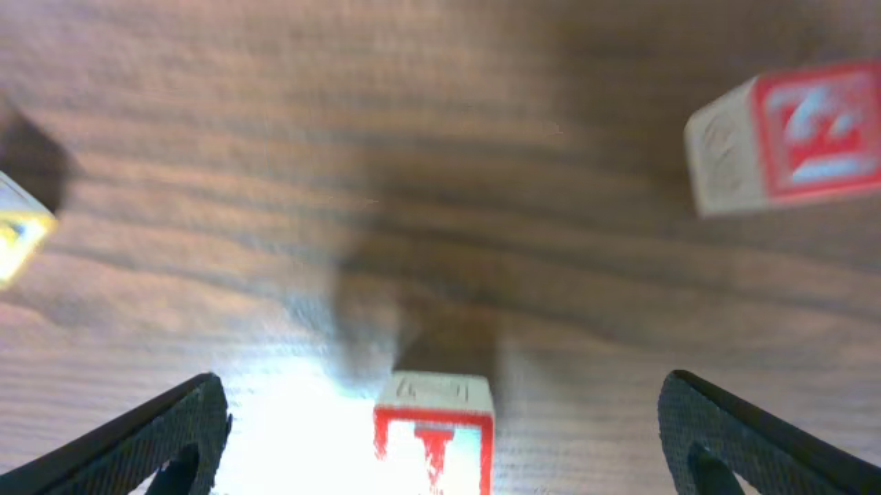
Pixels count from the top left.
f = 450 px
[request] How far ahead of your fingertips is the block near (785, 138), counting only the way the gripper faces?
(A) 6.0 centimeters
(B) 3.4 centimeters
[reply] (B) 3.4 centimeters
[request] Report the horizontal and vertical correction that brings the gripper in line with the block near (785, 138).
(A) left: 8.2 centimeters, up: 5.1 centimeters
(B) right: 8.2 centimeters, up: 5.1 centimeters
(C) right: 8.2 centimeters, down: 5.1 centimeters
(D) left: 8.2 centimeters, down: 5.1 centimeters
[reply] (B) right: 8.2 centimeters, up: 5.1 centimeters
